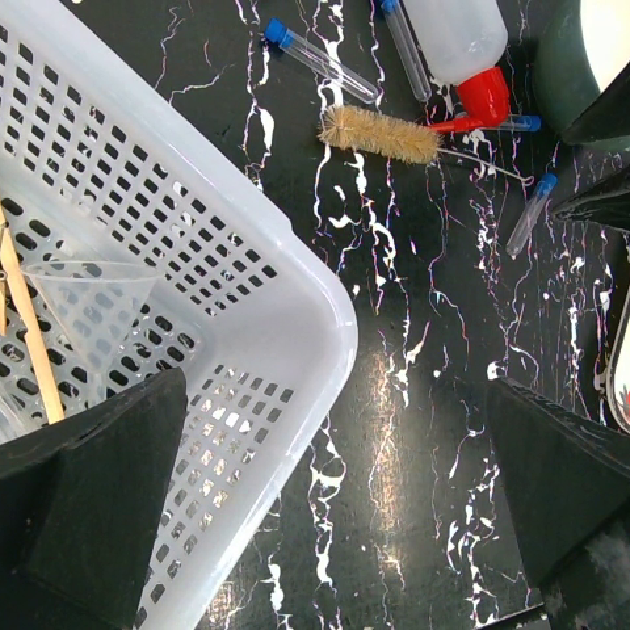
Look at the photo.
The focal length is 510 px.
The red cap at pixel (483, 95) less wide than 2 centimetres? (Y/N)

N.

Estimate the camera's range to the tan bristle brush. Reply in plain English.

34.0 centimetres from the camera.

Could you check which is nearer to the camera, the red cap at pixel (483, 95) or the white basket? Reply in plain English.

The white basket, I think.

